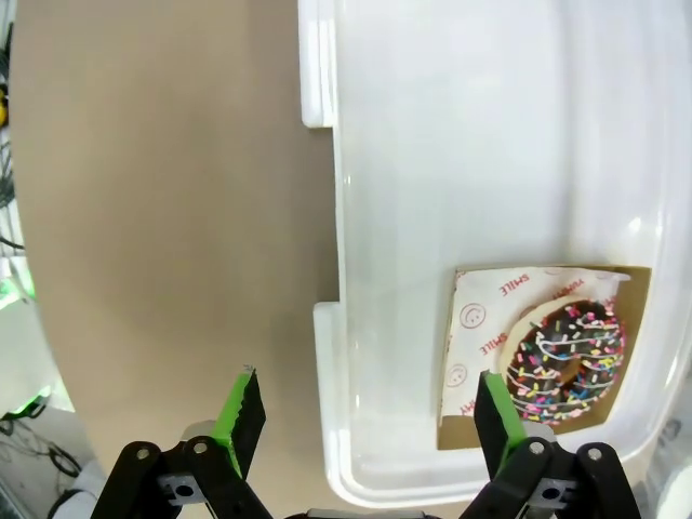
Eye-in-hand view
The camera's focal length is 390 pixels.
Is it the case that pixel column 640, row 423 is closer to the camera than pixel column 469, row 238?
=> Nope
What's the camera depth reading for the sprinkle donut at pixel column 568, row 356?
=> 21.2 centimetres
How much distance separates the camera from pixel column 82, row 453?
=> 151.9 centimetres
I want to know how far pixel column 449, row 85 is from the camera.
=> 20.2 centimetres
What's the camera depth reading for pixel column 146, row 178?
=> 22.3 centimetres
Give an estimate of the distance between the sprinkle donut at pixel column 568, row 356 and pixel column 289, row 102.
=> 22.7 centimetres
